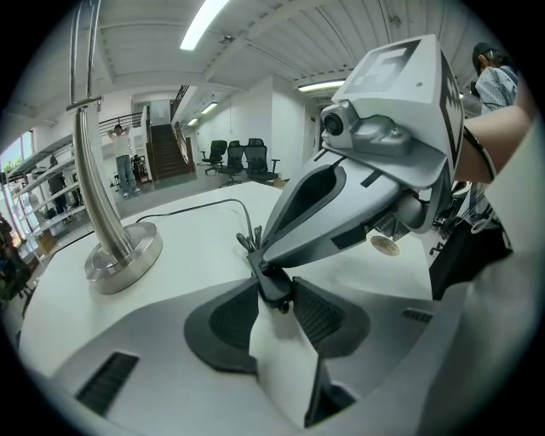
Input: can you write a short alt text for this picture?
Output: fisheye view of two grippers meeting over a white table, with a metal stand, office chairs and a staircase behind.
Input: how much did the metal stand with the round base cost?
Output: i can't tell its price from a photo.
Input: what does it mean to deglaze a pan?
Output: adding liquid to loosen the browned bits
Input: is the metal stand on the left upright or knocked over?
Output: it's standing upright on its round base.
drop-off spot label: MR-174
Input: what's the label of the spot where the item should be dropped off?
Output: the drop-off spot is labelled MR-174.
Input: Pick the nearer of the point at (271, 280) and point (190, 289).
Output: the point at (271, 280)
